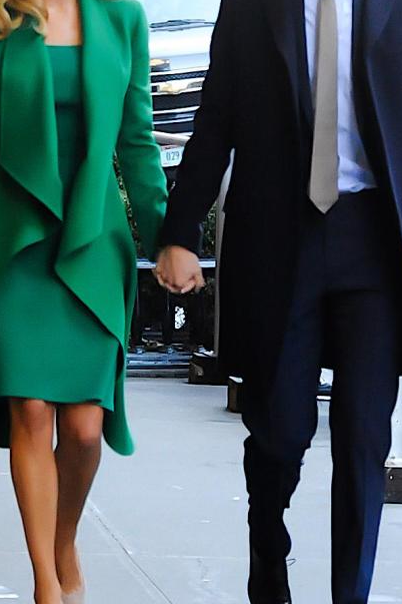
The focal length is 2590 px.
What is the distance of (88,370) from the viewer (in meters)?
6.13

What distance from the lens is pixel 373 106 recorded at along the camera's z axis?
580cm

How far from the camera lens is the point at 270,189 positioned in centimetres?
597

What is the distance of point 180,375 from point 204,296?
466mm

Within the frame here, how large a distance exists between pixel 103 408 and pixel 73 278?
1.17ft

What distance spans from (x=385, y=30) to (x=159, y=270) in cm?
83

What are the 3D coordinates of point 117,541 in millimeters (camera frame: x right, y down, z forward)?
(-256, 732, 7945)

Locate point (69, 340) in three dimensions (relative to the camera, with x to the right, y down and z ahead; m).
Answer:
(-0.31, 0.09, 6.10)

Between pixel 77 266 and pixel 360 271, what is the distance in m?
0.69

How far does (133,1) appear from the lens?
6430 mm

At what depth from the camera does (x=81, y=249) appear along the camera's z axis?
20.2 feet

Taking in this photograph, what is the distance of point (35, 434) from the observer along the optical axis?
6.06 meters

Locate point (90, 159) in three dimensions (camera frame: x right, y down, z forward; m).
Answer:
(-0.26, -0.33, 6.09)

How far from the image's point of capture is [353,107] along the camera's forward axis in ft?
19.3

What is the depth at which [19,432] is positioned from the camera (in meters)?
6.09

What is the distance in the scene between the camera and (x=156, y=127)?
71.2ft

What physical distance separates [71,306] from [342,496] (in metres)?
0.79

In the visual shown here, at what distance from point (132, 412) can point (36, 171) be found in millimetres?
5557
